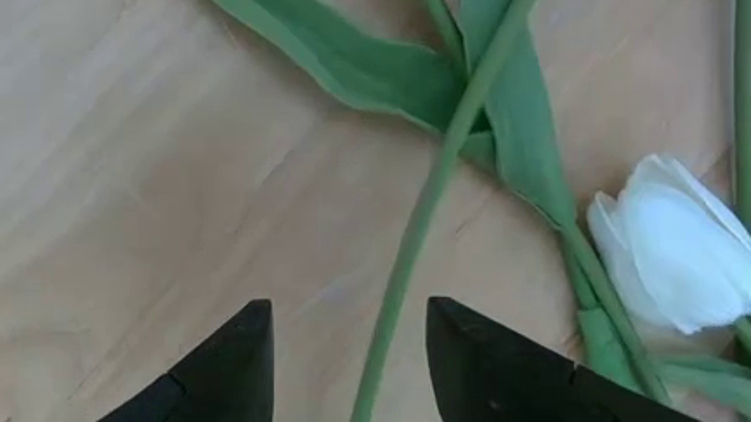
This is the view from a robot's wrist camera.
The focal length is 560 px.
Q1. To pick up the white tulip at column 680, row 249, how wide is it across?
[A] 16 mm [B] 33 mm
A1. [B]

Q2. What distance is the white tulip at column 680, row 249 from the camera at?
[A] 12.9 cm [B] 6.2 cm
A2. [A]

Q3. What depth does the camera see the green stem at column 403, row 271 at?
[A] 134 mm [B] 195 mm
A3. [A]

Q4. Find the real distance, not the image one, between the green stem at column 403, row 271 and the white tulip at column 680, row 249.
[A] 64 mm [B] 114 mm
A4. [A]

